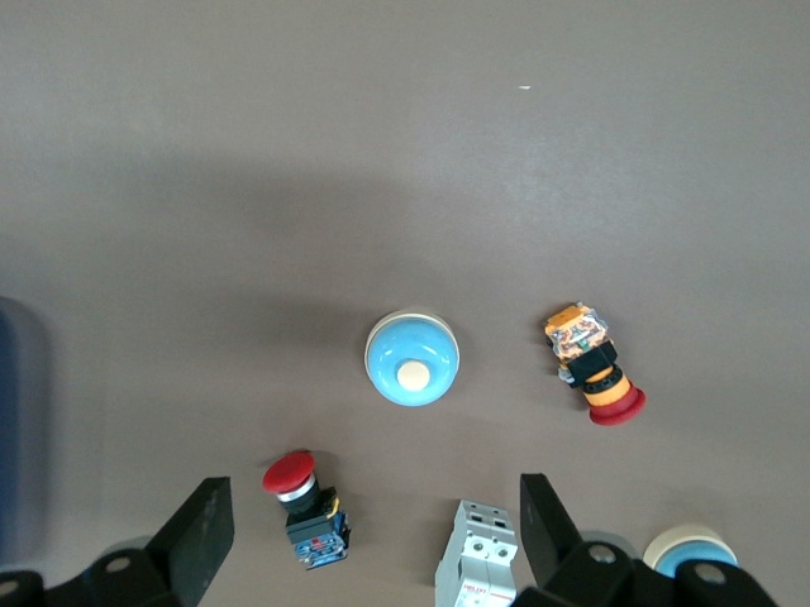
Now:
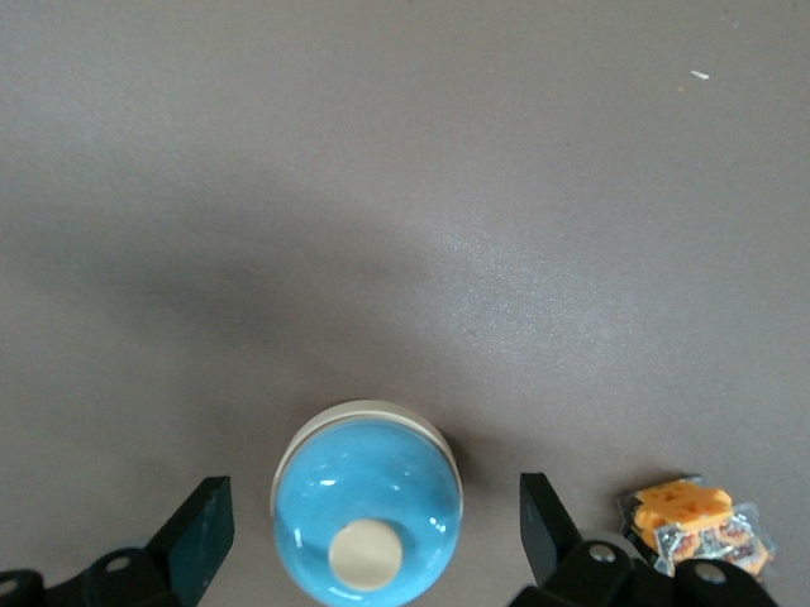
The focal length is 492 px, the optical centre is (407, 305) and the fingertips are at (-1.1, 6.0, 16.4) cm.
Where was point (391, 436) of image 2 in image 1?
[415, 324]
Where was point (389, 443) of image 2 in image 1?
[414, 326]
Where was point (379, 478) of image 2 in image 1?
[412, 343]
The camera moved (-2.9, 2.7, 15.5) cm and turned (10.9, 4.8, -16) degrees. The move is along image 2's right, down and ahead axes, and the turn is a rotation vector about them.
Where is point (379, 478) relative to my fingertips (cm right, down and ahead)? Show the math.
In image 1: (412, 343)
Lens distortion: small
With the camera's turn undone = (412, 343) rotated by (-10.9, -4.8, 16) degrees = (346, 433)
Disparity in y = 433 - 478 = -45 px
Pixels from centre = 433 - 305 = 128 px
Depth = (focal length * move down - pixels from centre * move ahead) / disparity = (492 * 2.7 - 128 * 15.5) / (-45) = (1328.4 - 1984) / (-45) = -655.6 / (-45) = 14.6 cm
Right of the camera = (x - centre x) * depth / focal length = (379 - 407) * 14.6 / 492 = -0.8 cm
Down from the camera = (y - centre y) * depth / focal length = (478 - 305) * 14.6 / 492 = 5.1 cm
From the fingertips = (right, down, depth) - fingertips = (-0.8, 5.1, 14.6) - (-1.1, 6.0, 16.4) = (0.3, -0.9, -1.8) cm
Would the fingertips close on that exact spot? maybe
